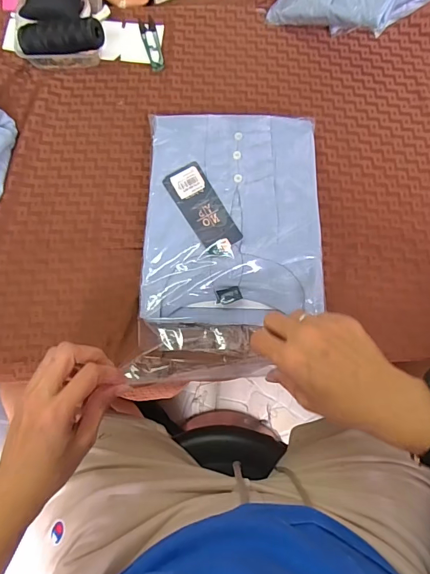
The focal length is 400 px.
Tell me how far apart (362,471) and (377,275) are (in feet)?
0.791

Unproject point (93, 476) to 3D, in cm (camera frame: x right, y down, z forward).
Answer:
(-14.8, 23.0, 48.1)

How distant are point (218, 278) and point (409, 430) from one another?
0.242 metres

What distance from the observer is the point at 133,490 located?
0.462 metres

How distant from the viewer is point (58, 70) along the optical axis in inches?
22.57

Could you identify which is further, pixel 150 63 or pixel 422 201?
pixel 150 63

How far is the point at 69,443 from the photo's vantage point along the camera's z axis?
1.092 ft

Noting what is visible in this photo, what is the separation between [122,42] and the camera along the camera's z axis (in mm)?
589

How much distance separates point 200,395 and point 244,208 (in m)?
0.695

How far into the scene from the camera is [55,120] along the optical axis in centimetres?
54.5

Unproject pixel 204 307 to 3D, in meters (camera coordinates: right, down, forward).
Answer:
(-0.012, 0.023, 0.444)

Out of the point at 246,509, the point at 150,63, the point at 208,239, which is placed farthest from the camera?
the point at 150,63

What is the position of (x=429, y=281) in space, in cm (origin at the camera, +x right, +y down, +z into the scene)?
(26.3, -0.7, 48.4)

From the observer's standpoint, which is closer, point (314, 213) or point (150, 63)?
point (314, 213)

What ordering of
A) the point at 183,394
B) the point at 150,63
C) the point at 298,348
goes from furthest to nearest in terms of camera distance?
1. the point at 183,394
2. the point at 150,63
3. the point at 298,348

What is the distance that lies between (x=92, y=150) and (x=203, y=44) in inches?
9.49

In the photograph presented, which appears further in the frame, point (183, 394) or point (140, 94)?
point (183, 394)

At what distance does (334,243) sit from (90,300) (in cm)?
30.9

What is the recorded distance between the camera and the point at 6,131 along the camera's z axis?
1.710ft

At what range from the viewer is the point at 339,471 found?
19.50 inches

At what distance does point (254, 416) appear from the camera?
3.416 feet

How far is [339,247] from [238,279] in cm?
14.6

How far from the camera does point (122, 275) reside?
1.572 feet
